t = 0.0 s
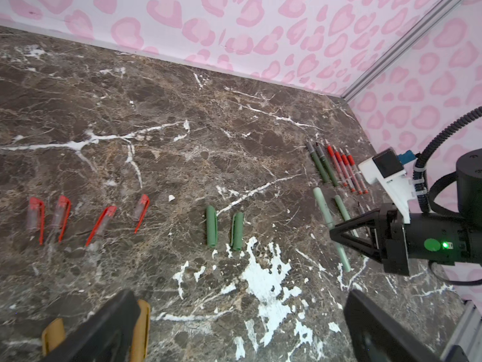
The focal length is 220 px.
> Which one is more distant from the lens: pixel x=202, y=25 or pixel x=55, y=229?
pixel x=202, y=25
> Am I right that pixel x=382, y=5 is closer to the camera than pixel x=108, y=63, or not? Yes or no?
no
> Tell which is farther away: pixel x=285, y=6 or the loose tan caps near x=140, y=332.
pixel x=285, y=6
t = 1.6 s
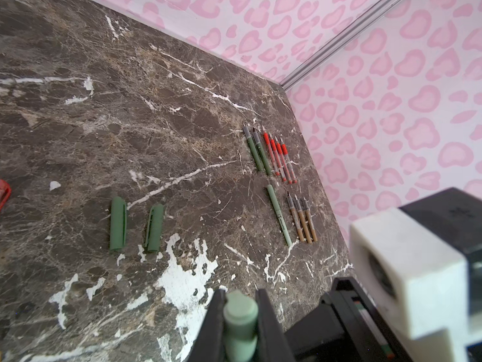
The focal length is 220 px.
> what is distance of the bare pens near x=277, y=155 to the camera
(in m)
0.598
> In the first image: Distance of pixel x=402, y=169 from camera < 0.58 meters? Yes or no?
yes
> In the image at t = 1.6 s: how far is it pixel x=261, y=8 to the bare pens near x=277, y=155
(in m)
0.340
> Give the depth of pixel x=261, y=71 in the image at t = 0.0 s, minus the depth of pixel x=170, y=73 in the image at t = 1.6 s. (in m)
0.203
